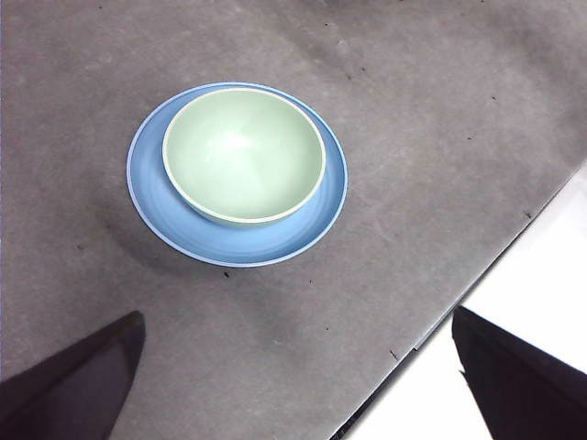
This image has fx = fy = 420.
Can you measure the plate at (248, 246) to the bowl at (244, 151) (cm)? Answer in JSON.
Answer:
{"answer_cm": 10.3}
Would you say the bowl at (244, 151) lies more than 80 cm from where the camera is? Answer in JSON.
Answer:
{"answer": false}
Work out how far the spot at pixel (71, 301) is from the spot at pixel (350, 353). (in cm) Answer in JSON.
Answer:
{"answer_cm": 23.1}
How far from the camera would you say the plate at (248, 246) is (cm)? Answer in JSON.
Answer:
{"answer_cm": 36.8}
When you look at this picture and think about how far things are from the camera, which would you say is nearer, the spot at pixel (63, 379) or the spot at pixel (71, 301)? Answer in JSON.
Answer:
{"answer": "spot at pixel (63, 379)"}
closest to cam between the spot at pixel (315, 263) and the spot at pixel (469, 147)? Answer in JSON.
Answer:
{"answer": "spot at pixel (315, 263)"}
